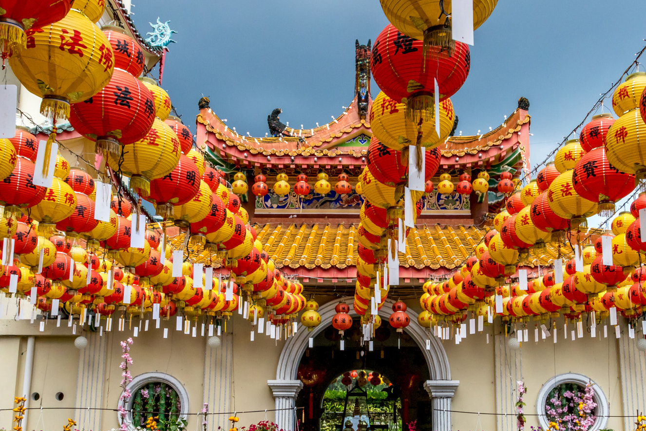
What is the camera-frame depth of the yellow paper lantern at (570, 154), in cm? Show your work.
Opposite edges: (555, 167), (581, 146)
True size across the view ≈ 29.3 cm
Size in pixels = sqrt((581 - 555)^2 + (167 - 146)^2) = 33 px
Focal length ≈ 610 px
Depth = focal length * true size / size in pixels = 610 * 29.3 / 33 = 541.6 cm
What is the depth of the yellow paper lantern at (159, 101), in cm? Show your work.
Opposite edges: (146, 76), (164, 120)
True size across the view ≈ 32.6 cm
Size in pixels = sqrt((164 - 146)^2 + (120 - 76)^2) = 48 px
Depth = focal length * true size / size in pixels = 610 * 32.6 / 48 = 414.3 cm
